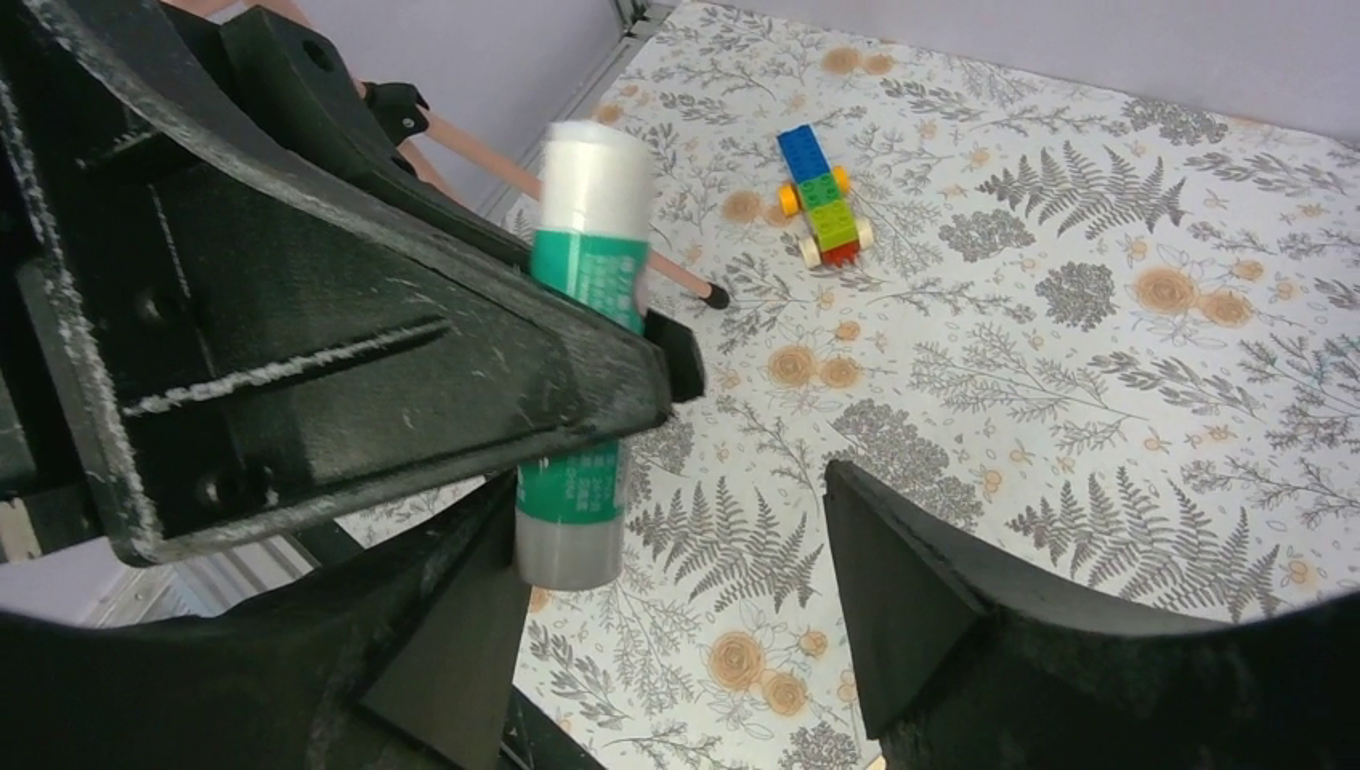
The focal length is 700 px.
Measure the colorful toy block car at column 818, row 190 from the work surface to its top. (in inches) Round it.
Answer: around 2 in
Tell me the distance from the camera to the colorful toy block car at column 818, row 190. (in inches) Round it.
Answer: around 24 in
